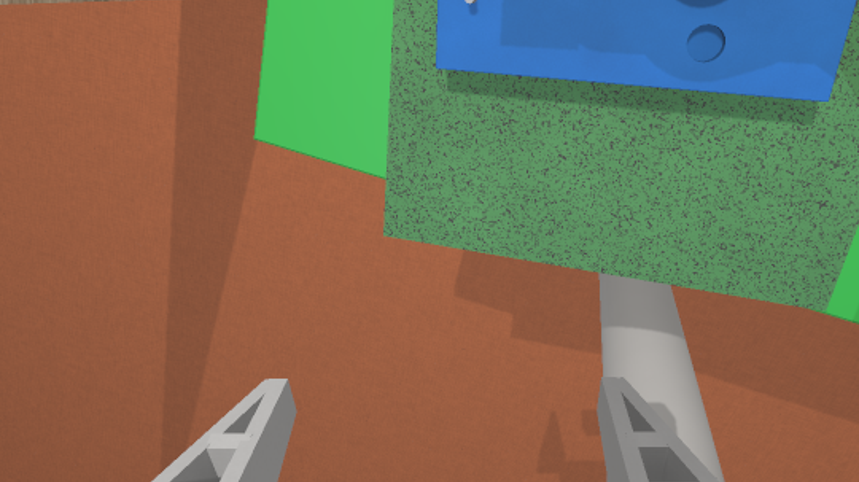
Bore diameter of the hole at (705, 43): 1.7cm
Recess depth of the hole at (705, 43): 0.6cm
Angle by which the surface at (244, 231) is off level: 0 degrees
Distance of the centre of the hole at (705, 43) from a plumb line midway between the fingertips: 9.9cm
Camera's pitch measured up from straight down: 29 degrees
